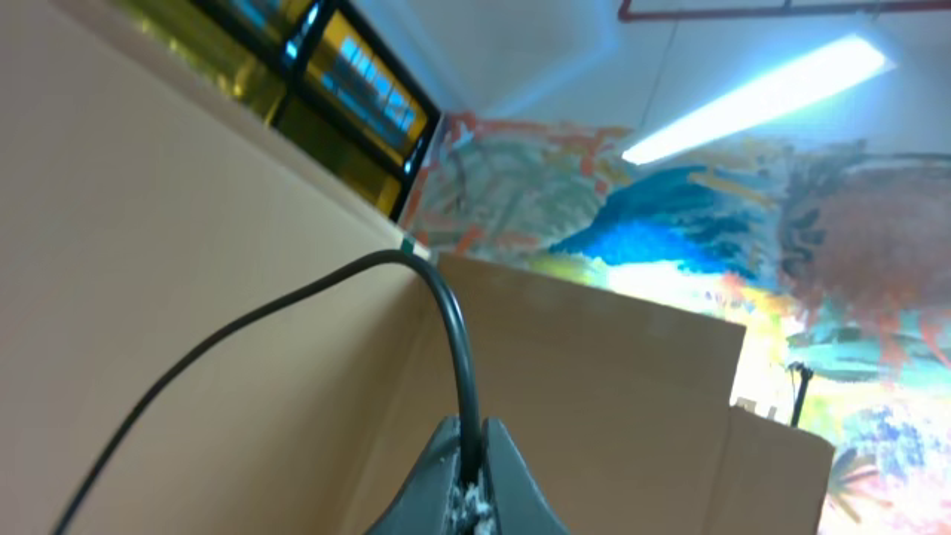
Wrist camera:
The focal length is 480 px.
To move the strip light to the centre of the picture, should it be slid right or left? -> Left.
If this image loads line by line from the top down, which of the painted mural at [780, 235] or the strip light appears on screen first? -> The strip light.
